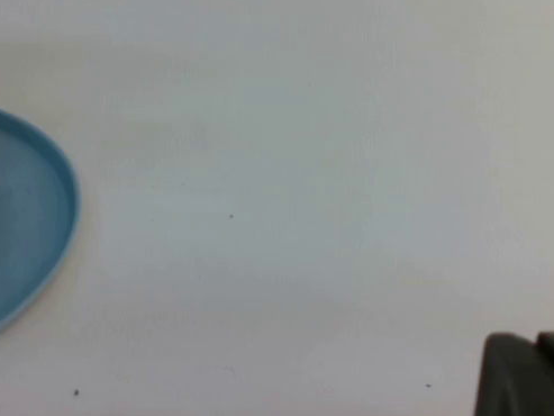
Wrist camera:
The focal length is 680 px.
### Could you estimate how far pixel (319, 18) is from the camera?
About 511 mm

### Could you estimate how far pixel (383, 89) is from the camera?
About 449 mm

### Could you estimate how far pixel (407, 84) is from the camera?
About 457 mm

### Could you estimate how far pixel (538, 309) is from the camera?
About 324 mm

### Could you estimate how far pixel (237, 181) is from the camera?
About 366 mm

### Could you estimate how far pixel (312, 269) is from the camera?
About 325 mm

